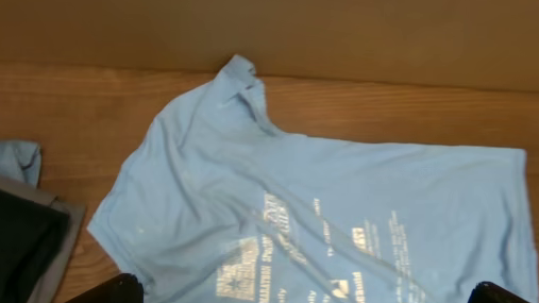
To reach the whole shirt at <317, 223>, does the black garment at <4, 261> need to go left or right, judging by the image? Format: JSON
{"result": "right"}
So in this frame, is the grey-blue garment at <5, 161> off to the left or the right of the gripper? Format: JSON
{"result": "left"}
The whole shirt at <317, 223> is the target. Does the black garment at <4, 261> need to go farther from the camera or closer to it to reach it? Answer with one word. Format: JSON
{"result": "farther"}
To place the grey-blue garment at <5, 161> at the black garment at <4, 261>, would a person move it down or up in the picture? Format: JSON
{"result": "down"}
